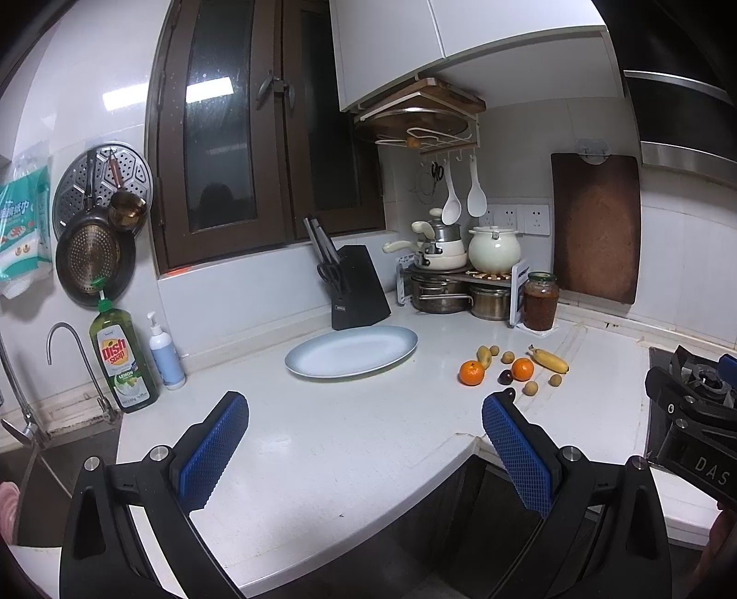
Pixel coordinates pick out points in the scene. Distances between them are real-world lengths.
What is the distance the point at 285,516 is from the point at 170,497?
0.29 m

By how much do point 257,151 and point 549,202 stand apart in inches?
32.66

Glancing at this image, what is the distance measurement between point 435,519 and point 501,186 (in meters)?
0.91

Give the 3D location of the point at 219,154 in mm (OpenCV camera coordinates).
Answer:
(-385, -419, 589)

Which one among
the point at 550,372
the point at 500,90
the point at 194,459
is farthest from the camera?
the point at 500,90

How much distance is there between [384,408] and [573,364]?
0.42 metres

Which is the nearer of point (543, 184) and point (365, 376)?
point (365, 376)

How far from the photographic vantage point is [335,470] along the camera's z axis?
0.34m

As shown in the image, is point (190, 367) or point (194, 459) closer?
point (194, 459)

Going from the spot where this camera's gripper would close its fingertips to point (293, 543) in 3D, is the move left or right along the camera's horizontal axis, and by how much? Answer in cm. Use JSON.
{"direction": "left", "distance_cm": 7.8}

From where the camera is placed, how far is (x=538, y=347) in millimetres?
575

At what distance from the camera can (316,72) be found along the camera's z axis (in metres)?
0.69

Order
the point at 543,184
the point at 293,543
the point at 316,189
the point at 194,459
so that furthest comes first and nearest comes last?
the point at 316,189
the point at 543,184
the point at 293,543
the point at 194,459

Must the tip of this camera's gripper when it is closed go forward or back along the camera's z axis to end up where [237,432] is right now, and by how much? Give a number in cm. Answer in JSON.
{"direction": "back", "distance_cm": 3.5}

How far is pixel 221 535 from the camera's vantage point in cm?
22.2

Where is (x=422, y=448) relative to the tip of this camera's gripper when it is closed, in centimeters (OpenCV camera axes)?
(8.1, 15.4, 22.8)

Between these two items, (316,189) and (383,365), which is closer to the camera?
(383,365)

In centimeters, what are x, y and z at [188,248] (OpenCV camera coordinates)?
(-45.2, -16.6, 60.9)

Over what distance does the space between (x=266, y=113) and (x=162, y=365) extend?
70.5cm

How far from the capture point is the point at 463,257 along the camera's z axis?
82.2cm

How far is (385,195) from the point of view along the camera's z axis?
961mm

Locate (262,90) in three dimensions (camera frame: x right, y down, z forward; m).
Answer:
(-0.284, -0.614, 0.564)

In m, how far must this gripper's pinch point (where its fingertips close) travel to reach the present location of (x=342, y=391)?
0.41

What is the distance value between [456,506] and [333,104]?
1182 mm

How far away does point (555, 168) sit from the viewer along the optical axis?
577mm

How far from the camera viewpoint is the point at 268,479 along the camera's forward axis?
31.7cm

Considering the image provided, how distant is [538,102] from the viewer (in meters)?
0.54
